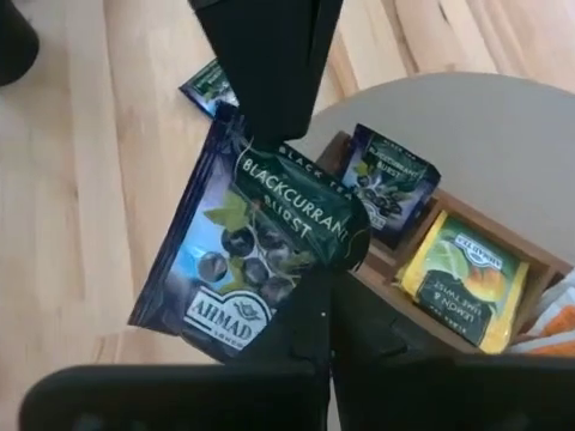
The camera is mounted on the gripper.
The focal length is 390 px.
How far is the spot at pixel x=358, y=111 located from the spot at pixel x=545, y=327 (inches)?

Roughly 8.2 inches.

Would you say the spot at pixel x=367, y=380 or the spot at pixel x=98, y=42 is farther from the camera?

The spot at pixel x=98, y=42.

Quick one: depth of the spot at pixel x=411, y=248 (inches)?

Roughly 9.9 inches.

